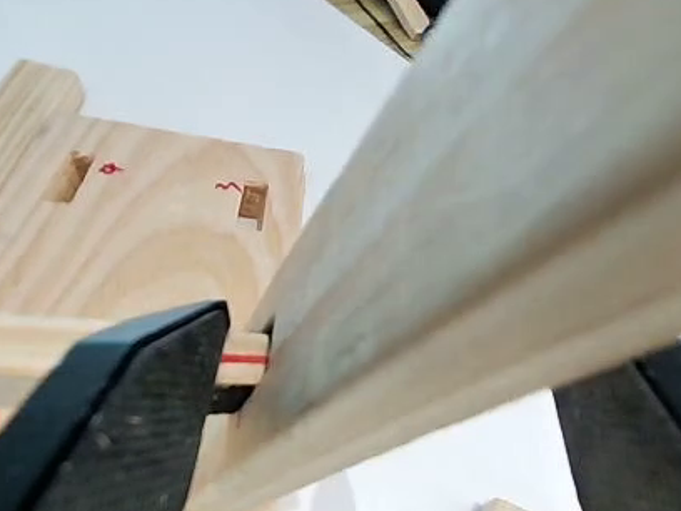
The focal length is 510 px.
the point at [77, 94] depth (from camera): 12.1 inches
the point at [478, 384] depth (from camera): 2.5 inches
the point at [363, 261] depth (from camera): 3.6 inches
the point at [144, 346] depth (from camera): 3.0 inches
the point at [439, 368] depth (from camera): 2.6 inches
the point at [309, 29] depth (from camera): 16.9 inches
